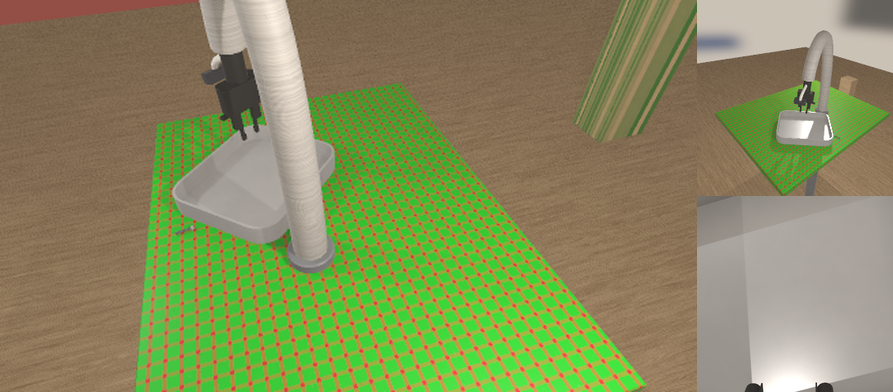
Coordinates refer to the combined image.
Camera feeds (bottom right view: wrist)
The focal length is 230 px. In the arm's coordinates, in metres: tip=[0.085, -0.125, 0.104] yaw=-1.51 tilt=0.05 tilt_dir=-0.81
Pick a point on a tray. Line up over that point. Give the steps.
Tray: at (804, 297)
Spot straight below the gripper: (793, 312)
Error right in the image ~ 0.011 m
Error up in the image ~ 0.015 m
Image right, in the arm's axes = (cos(yaw), sin(yaw)) = (cos(-1.51), sin(-1.51)) = (0.061, -0.998)
Image up, in the arm's axes = (-sin(yaw), cos(yaw)) = (0.998, 0.061)
Move = error right * image right + error up * image up = 0.011 * (0.061, -0.998) + 0.015 * (0.998, 0.061) = (0.016, -0.010) m
Goal = tip + move = (0.085, -0.125) + (0.016, -0.010) = (0.101, -0.135) m
Distance to move = sqrt(0.016**2 + (-0.010)**2) = 0.019 m
Lined up before moving (within 0.02 m)? 0.019 < 0.02, so yes
